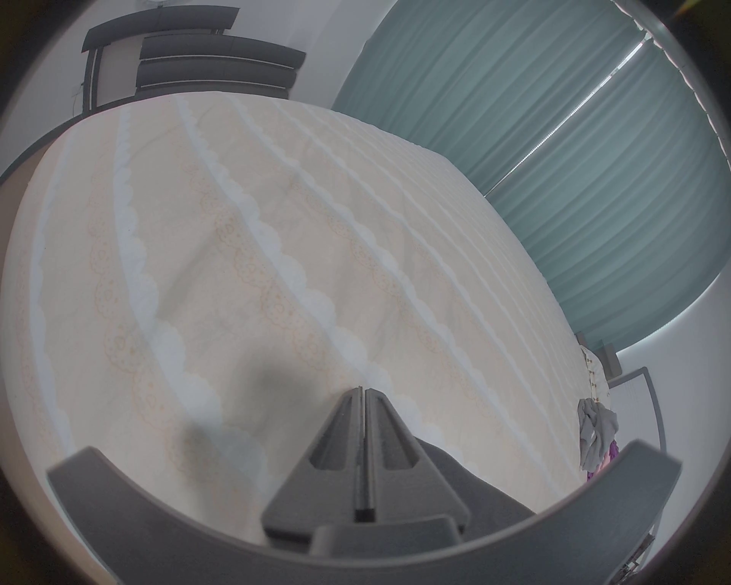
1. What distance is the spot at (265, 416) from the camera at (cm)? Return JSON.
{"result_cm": 7.5}
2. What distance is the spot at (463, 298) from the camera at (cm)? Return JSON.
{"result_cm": 21.1}
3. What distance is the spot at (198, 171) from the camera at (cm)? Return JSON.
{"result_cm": 11.2}
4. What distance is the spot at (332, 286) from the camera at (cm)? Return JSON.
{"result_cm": 12.8}
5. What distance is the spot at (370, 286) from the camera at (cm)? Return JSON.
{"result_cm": 14.6}
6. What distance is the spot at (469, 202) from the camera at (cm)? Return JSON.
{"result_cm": 53.1}
